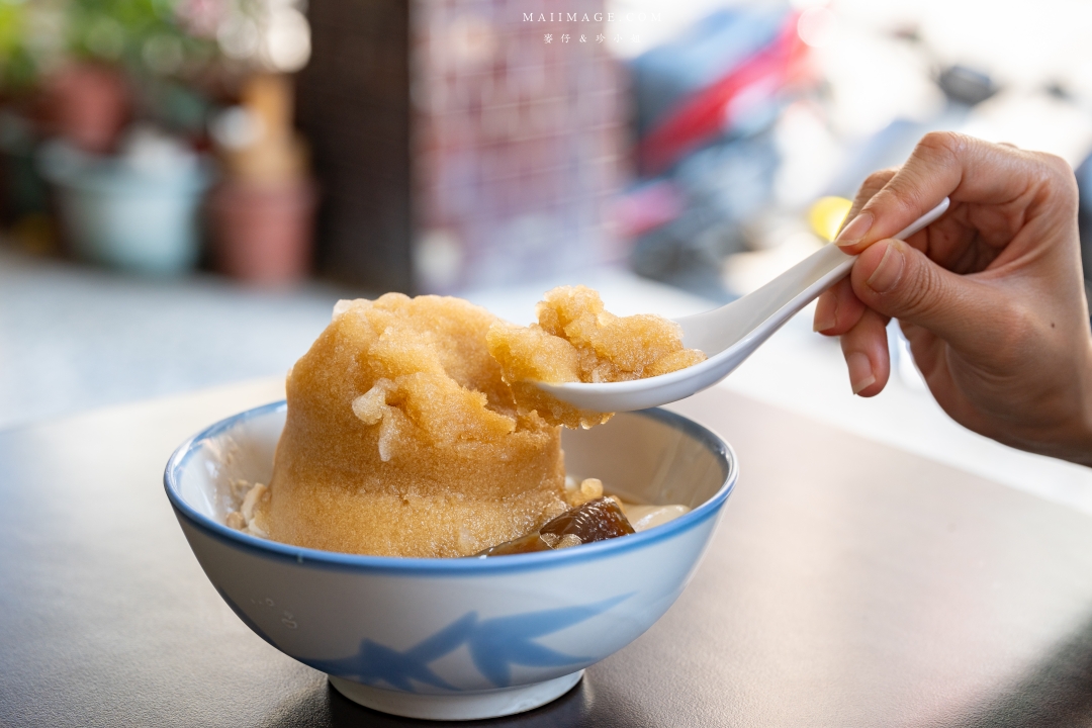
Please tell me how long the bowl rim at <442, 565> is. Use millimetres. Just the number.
127

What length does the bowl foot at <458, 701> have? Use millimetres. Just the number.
60

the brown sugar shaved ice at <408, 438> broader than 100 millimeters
No

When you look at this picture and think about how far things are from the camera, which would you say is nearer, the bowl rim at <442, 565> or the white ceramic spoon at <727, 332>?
bowl rim

